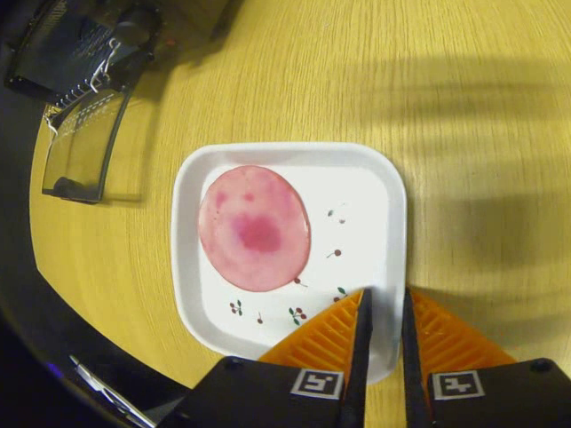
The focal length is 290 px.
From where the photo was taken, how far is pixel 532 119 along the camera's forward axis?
0.11 meters

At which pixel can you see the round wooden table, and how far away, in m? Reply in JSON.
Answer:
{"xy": [529, 118], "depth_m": 0.110}

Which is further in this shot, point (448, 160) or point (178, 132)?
point (178, 132)

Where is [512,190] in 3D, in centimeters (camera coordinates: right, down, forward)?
(11.5, -1.2, 11.6)

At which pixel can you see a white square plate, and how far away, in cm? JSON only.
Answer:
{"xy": [360, 207], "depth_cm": 15.6}

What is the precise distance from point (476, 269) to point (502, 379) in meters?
0.09

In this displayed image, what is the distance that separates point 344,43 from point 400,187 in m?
0.13

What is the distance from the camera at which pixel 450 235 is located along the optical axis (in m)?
0.13

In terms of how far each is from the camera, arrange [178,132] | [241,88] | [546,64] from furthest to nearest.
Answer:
1. [178,132]
2. [241,88]
3. [546,64]

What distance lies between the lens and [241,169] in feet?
0.63

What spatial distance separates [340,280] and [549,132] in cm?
15.6

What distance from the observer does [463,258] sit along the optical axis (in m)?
0.13

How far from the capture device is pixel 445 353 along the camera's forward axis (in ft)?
0.27

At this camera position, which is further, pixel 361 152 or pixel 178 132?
pixel 178 132

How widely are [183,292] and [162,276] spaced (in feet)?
0.15

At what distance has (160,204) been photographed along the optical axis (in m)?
0.24

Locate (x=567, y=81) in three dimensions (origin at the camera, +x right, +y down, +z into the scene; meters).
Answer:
(0.162, -0.093, 0.094)

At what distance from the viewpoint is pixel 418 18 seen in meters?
0.14

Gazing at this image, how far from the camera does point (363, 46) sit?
0.528 feet
